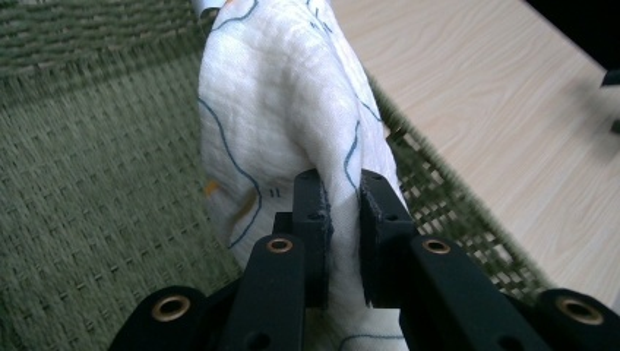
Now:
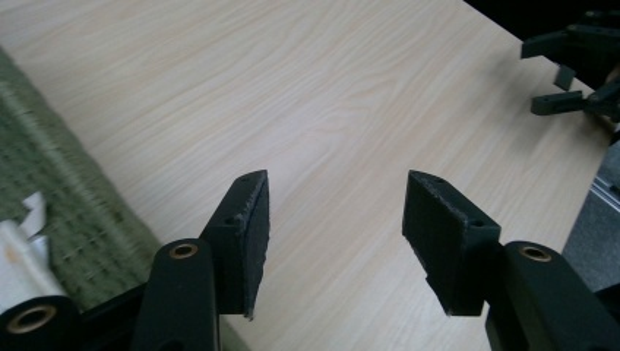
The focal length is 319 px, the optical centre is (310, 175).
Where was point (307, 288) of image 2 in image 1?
hidden
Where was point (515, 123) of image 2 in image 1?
[601, 138]
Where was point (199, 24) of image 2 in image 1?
[353, 15]
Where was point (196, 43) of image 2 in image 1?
[353, 30]
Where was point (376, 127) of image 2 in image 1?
[493, 122]
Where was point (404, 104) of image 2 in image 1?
[513, 108]
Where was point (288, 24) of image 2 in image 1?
[420, 27]
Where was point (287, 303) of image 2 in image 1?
hidden
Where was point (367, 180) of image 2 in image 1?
[489, 162]
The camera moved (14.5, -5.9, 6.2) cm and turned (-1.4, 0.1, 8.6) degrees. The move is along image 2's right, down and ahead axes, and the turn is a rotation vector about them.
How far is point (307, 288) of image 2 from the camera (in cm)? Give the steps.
Same point in image 1: hidden, so can't triangulate
Depth ≈ 24.7 cm
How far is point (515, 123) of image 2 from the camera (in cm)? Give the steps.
Same point in image 1: (601, 138)
Lens distortion: small
Corrected for the turn = (601, 138) rotated by (1.4, -0.1, -8.6) degrees = (592, 87)
Disparity in x = 592 − 515 = 77 px
Pixels from centre = 592 − 310 = 282 px
Depth = (focal length × move right − pixels from centre × move ahead) / disparity = (319 × 14.5 − 282 × 6.2) / 77 = (4625.5 − 1748.4) / 77 = 2877.1 / 77 = 37.4 cm
